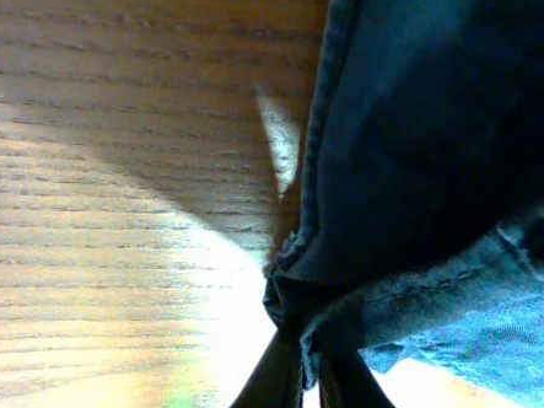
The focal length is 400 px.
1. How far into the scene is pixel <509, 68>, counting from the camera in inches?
2.3 in.
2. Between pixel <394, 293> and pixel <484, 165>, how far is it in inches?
1.3 in.
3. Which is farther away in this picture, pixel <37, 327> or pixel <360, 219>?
Pixel <37, 327>.
